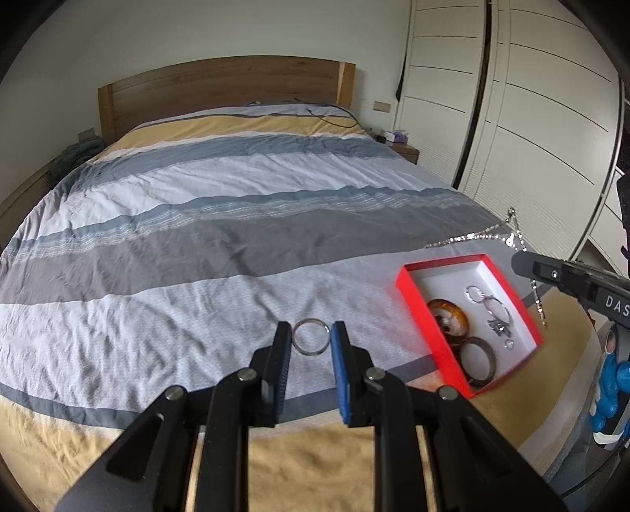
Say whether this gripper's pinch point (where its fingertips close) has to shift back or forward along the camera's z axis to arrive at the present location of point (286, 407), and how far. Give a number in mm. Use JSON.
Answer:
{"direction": "forward", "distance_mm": 80}

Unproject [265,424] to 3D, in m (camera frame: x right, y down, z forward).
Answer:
(-0.015, 0.051, 0.065)

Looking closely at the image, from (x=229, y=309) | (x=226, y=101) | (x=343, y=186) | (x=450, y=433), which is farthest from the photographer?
(x=226, y=101)

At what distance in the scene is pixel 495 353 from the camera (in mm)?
264

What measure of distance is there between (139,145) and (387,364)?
1.372 metres

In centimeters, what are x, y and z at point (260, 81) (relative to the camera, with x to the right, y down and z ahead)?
(-34.4, -122.5, 124.1)

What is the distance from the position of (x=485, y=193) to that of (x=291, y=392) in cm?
153.1

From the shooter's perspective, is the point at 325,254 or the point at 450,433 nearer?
the point at 450,433

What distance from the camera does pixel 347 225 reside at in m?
0.455

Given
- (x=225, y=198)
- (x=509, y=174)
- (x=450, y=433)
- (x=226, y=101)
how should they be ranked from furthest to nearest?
(x=226, y=101) > (x=509, y=174) > (x=225, y=198) > (x=450, y=433)

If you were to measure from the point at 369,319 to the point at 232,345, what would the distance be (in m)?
0.173

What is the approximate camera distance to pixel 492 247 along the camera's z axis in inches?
17.86

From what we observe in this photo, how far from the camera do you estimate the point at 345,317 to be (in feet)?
0.991

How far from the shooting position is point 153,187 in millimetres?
547

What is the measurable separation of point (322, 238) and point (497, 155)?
52.68 inches

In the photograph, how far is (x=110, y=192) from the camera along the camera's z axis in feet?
1.763

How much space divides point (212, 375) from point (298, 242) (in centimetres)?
25.2

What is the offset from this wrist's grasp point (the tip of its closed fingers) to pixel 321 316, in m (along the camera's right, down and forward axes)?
(0.013, 0.030, 0.169)

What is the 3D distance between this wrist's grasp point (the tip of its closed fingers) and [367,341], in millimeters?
172

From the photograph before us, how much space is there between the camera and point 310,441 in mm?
185

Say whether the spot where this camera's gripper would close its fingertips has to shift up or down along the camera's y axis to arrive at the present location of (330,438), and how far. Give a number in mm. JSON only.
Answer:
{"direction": "down", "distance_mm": 132}

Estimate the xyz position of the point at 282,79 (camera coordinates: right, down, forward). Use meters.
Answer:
(-0.198, -1.256, 1.276)

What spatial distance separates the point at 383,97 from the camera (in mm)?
1601

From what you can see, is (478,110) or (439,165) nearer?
(478,110)

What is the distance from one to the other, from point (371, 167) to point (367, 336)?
687mm

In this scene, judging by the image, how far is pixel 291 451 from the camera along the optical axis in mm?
174

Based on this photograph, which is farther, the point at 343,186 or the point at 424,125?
the point at 424,125
